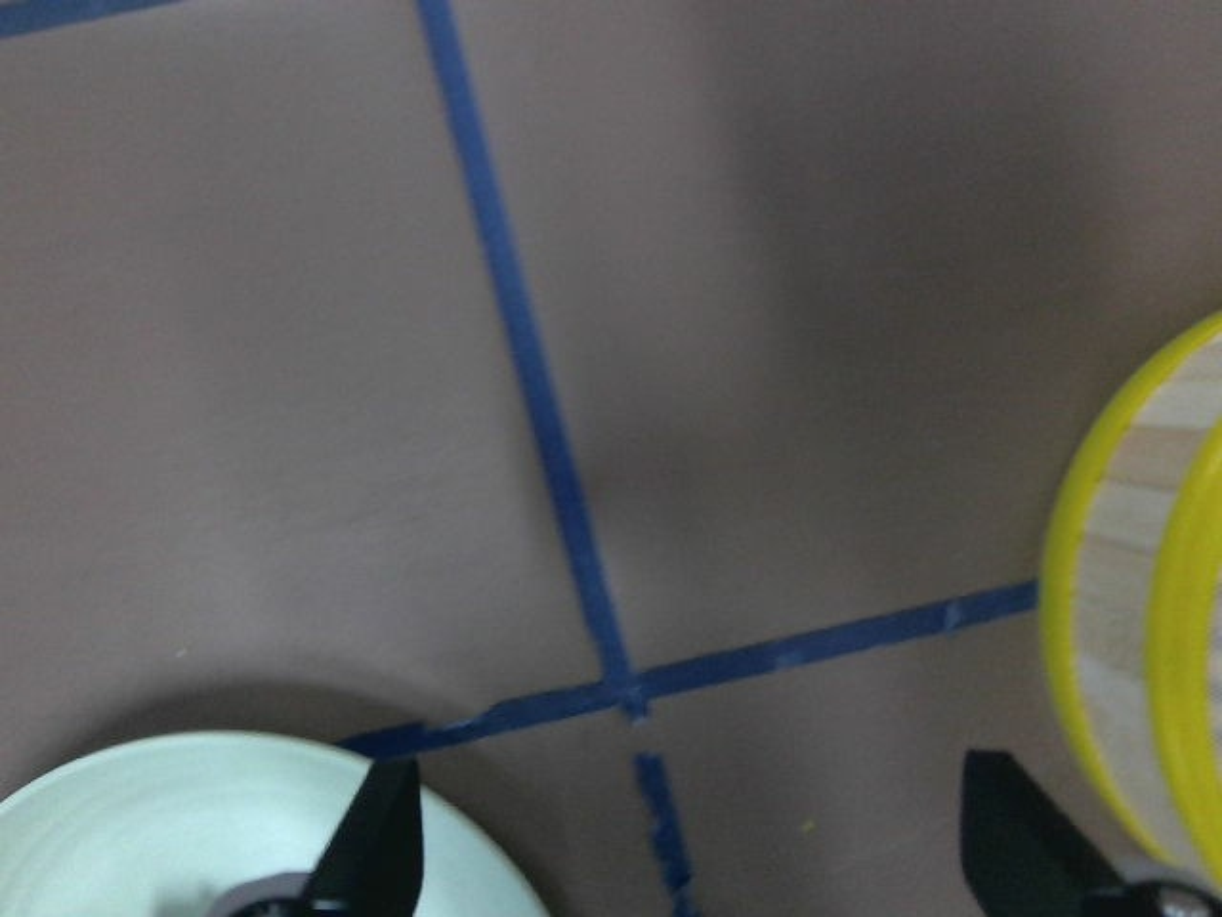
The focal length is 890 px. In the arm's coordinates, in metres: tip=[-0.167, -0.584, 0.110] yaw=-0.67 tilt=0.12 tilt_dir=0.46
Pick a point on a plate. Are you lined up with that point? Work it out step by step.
Plate: pixel (149, 826)
Spot straight below the gripper: (640, 643)
Offset right in the image ~ -0.150 m
Offset up in the image ~ -0.052 m
Image right, in the arm's axes = (cos(yaw), sin(yaw)) = (cos(-0.67), sin(-0.67)) = (0.784, -0.621)
Image up, in the arm's axes = (-sin(yaw), cos(yaw)) = (0.621, 0.784)
Move = offset right * image right + offset up * image up = -0.150 * (0.784, -0.621) + (-0.052) * (0.621, 0.784) = (-0.150, 0.052) m
Goal = tip + move = (-0.167, -0.584) + (-0.150, 0.052) = (-0.317, -0.532) m
Distance to move = sqrt((-0.150)**2 + 0.052**2) = 0.159 m
Lined up (within 0.02 m)? 0.159 >= 0.02, so no
